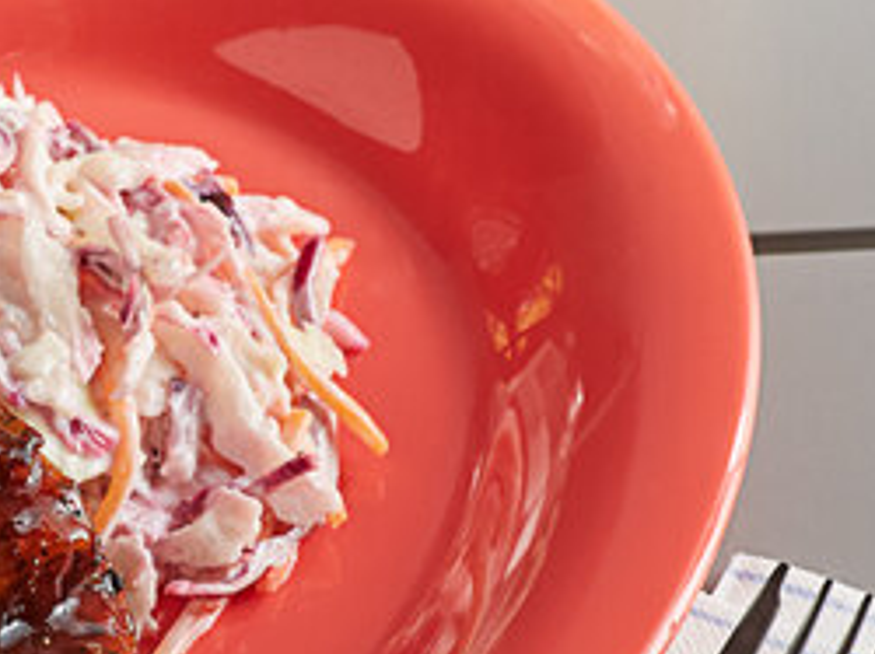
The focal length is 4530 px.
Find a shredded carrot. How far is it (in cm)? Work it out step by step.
Location: (316, 375)
Edge pixels: (246, 274), (383, 452)
Size in pixels = sqrt((383 - 246)^2 + (452 - 274)^2) = 225 px
Real size ≈ 3.7 cm
Distance = focal length * real size / size in pixels = 4530 * 3.7 / 225 = 74.5 cm
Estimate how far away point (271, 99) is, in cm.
81.3
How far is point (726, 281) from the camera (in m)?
0.743
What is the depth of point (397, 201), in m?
0.796
